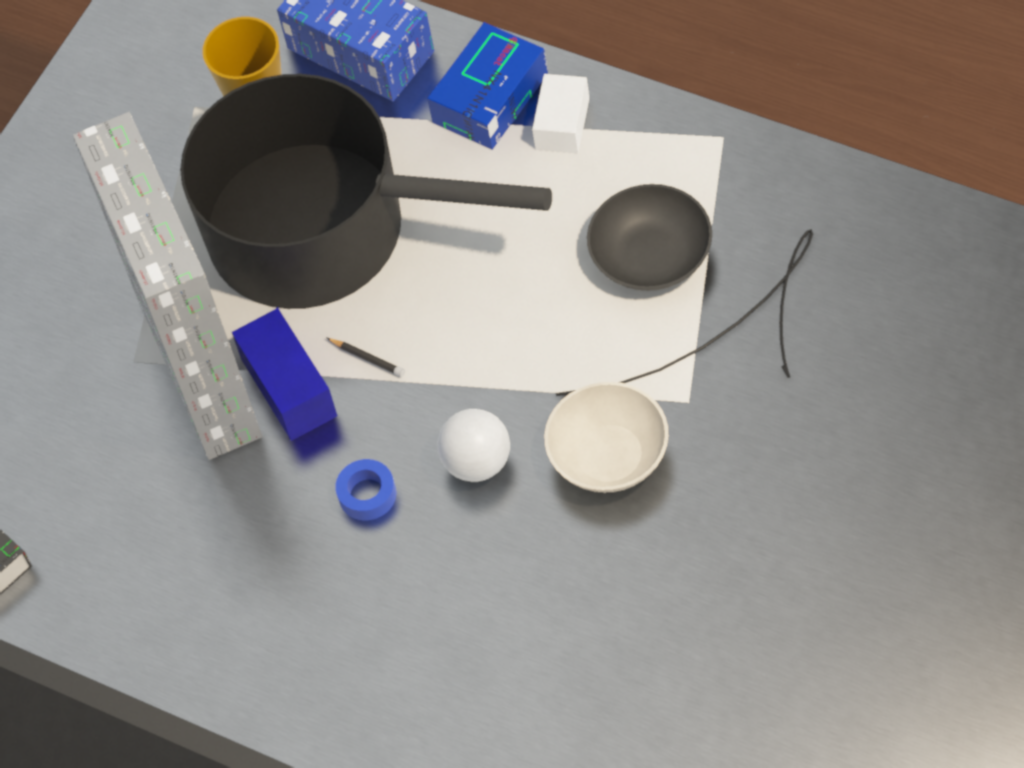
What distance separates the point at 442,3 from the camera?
384.0cm

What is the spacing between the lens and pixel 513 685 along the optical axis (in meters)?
2.622

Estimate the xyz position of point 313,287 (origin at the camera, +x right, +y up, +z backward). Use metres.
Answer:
(-0.190, 0.092, -2.816)

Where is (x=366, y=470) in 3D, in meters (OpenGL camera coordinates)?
(-0.135, -0.080, -2.729)

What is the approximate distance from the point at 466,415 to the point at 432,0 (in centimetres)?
126.6

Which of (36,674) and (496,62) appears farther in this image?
(496,62)

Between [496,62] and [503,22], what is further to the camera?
[503,22]

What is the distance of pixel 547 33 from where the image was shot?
3797 millimetres

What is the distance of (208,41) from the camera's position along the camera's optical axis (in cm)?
290.7

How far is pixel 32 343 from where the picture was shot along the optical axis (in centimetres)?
286.0

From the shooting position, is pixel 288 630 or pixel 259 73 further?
pixel 259 73

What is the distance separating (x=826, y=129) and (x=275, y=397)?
1167 mm

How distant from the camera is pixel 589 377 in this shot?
277.5 centimetres

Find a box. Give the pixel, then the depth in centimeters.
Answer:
(360, 39), 292.5 centimeters

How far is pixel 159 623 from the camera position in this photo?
105.90 inches

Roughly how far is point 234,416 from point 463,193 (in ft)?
0.973

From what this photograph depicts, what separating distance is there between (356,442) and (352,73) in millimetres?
420

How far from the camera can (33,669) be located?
227.8cm
